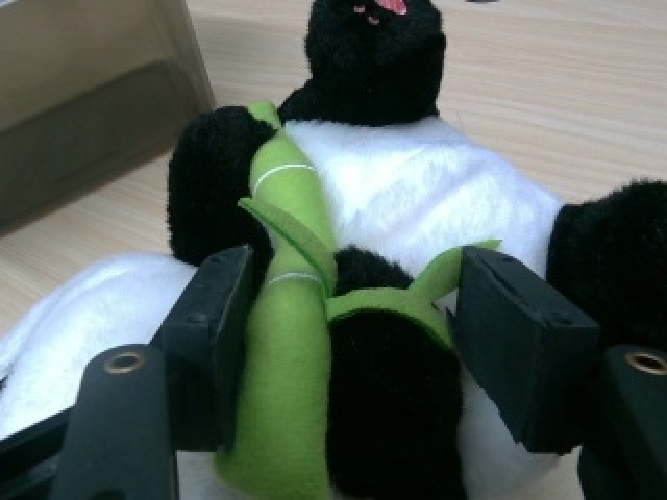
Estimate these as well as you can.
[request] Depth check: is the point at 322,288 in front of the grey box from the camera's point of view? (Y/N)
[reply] Y
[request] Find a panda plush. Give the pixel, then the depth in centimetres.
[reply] 417,196, 13 centimetres
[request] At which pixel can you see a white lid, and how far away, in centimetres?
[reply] This image doesn't seem to have a white lid in it.
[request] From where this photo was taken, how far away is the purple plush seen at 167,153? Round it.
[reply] I don't see the purple plush anywhere in the frame.
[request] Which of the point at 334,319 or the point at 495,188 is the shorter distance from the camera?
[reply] The point at 334,319
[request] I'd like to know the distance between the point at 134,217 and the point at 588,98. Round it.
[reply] 29 centimetres
